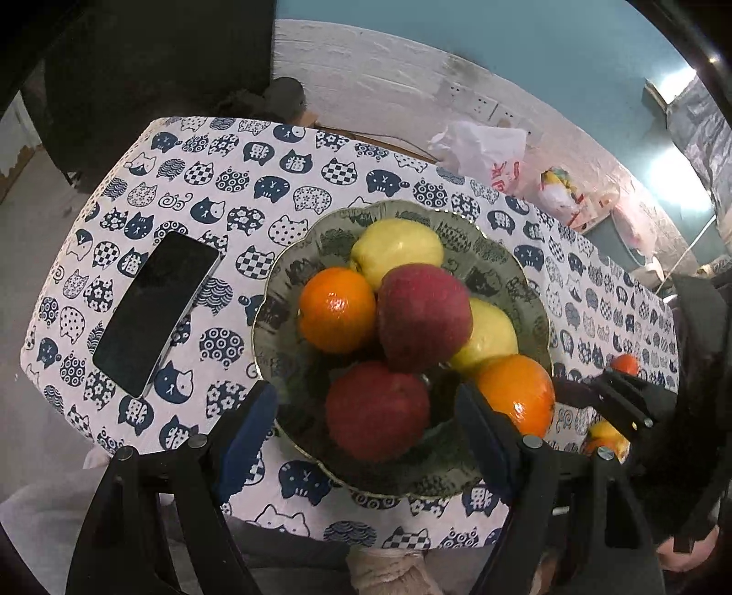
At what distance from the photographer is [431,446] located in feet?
0.661

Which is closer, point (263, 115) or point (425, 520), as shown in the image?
point (425, 520)

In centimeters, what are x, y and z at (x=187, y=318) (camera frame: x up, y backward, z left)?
(-0.8, -21.8, 15.9)

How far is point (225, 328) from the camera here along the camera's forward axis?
0.735ft

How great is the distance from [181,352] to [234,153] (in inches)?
9.21

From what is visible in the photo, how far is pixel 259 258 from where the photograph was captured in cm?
25.6

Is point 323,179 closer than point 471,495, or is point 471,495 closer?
point 471,495

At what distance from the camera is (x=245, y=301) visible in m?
0.238

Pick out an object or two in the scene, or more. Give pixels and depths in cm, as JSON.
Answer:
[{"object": "phone", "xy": [156, 311], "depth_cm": 20.2}]

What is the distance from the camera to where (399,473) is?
171 millimetres

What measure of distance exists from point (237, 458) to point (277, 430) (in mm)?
130

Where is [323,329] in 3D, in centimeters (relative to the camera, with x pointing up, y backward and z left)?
(-1.4, -19.1, 2.8)

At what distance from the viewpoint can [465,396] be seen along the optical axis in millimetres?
100

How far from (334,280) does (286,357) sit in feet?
0.259

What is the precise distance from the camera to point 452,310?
0.165 meters

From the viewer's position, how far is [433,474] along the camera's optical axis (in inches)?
6.77

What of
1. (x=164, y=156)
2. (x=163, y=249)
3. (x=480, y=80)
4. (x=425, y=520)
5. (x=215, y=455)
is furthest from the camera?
(x=480, y=80)

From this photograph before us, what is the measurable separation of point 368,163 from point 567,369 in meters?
0.332
